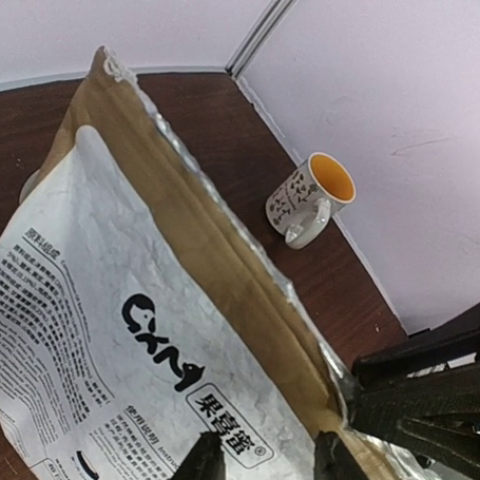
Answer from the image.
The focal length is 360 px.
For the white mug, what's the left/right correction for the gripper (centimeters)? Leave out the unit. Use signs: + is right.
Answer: 6.5
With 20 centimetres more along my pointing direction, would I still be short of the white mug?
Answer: yes
